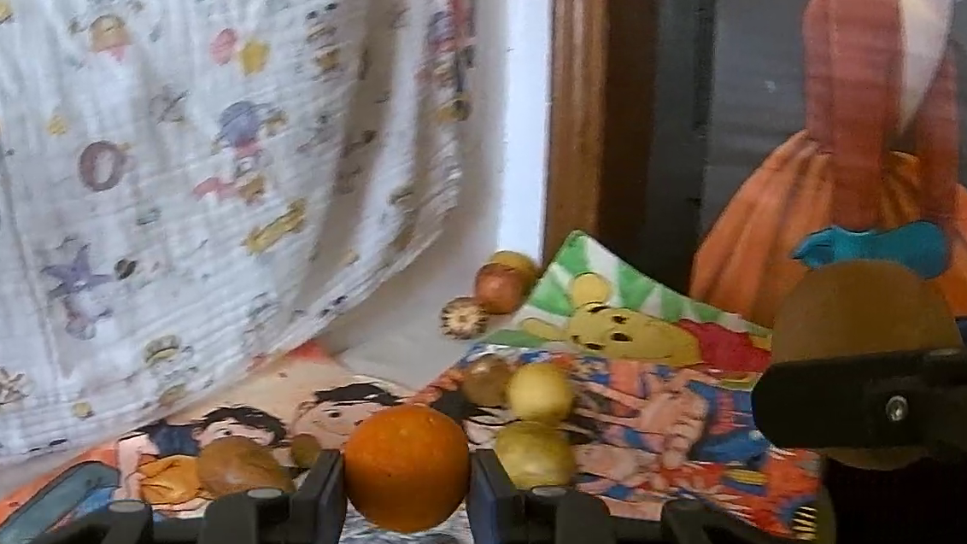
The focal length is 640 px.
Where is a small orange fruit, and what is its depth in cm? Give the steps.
Position in the image: (407, 469)
Opposite edges: (406, 406), (406, 532)
Apparent span = 532 - 406 = 126 px
Real span ~ 3.0 cm
Depth = focal length * real span / apparent span = 640 * 3.0 / 126 = 15.2 cm
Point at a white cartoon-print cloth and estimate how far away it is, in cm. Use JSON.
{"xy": [90, 41], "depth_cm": 35.9}
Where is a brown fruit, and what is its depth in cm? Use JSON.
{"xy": [231, 465], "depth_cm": 40.8}
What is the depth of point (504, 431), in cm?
45.3
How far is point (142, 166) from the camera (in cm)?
41.1
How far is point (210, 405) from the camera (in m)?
0.542
